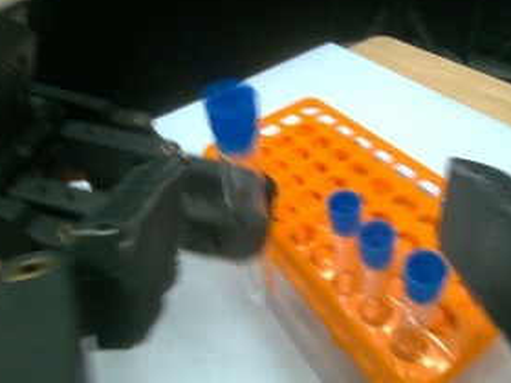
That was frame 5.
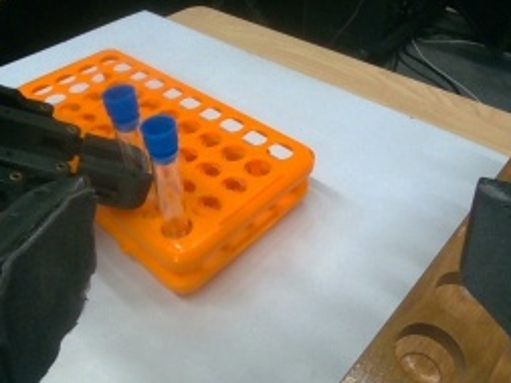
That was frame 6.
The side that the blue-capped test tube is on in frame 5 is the right.
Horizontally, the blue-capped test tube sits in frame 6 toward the left.
